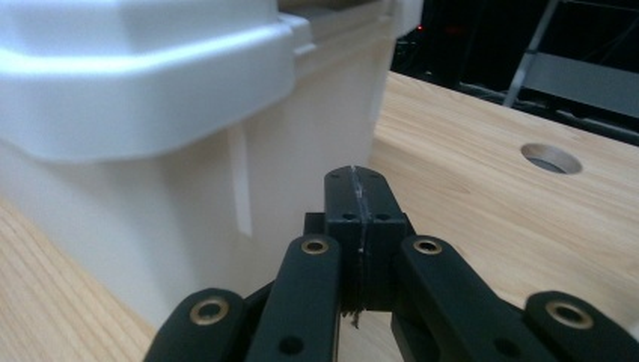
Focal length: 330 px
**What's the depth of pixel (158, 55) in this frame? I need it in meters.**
0.06 m

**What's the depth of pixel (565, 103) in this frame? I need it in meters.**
1.45 m

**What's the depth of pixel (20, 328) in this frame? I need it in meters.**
0.15 m

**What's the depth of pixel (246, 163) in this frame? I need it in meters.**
0.11 m

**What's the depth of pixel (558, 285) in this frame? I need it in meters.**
0.19 m

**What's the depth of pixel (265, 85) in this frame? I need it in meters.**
0.08 m

